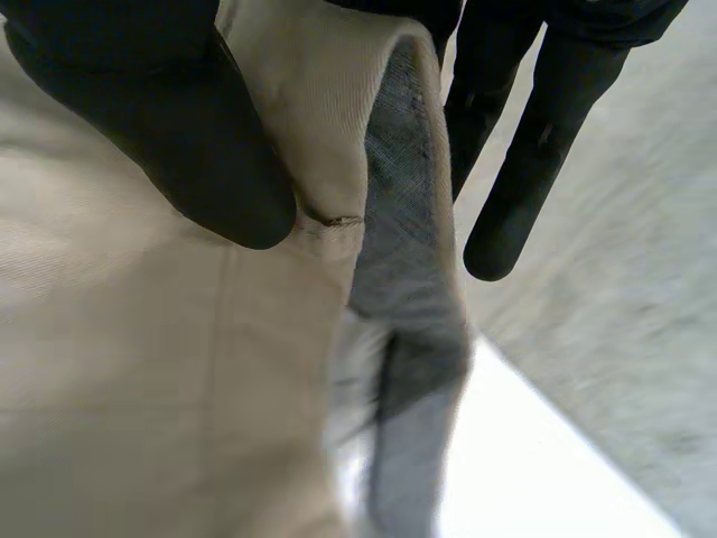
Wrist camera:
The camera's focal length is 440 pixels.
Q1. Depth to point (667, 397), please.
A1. Approx. 45.8 cm.

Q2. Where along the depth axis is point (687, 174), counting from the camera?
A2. Approx. 45.5 cm.

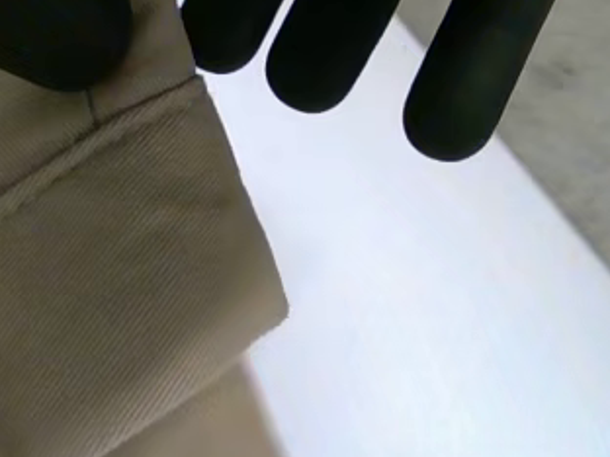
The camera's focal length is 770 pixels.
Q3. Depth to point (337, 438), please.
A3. Approx. 33.7 cm.

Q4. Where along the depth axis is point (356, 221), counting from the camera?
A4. Approx. 44.8 cm.

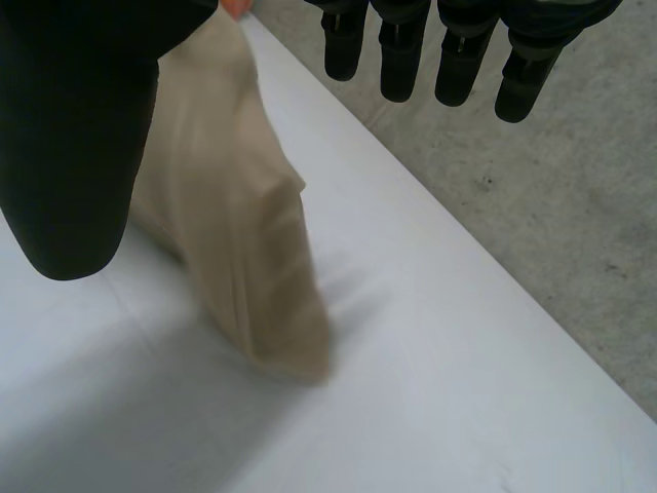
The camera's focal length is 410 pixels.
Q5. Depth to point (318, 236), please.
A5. Approx. 37.1 cm.

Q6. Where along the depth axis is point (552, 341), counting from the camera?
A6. Approx. 53.9 cm.

